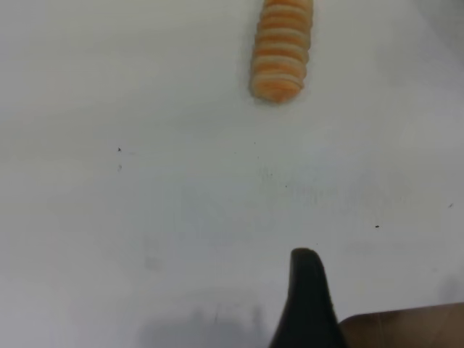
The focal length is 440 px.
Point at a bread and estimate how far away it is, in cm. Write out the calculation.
Pixel: (283, 39)
Edges: (254, 47), (307, 53)
Size in pixels = √((307 − 254)² + (53 − 47)²) = 53 px
True size ≈ 6.1 cm
Depth = focal length × true size ÷ size in pixels = 440 × 6.1 ÷ 53 = 50.6 cm
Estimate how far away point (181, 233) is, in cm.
48.4
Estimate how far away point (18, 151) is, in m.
0.506
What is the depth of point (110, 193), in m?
0.495
